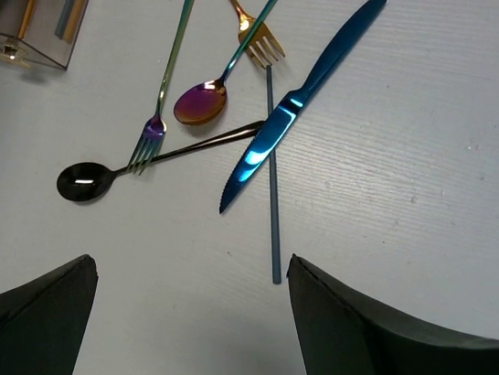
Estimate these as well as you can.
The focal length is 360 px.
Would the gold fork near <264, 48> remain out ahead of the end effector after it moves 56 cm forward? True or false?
False
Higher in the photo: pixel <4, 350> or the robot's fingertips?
In the photo, the robot's fingertips appear higher than pixel <4, 350>.
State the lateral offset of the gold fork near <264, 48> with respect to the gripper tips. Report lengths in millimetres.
Around 55 mm right.
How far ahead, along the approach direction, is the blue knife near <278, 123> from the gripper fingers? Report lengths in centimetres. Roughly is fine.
18 cm.
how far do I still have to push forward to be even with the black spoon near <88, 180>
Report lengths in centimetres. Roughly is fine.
Approximately 17 cm.
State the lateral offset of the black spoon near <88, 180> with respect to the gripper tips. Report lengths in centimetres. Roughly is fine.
Probably 11 cm left.
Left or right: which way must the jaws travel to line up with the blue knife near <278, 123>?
That's right.
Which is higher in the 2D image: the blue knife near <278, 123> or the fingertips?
The blue knife near <278, 123> is higher in the 2D image.
